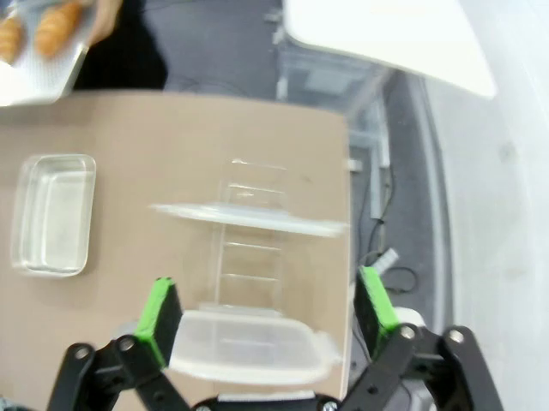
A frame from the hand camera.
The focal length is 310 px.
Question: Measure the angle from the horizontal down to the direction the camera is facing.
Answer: 72 degrees

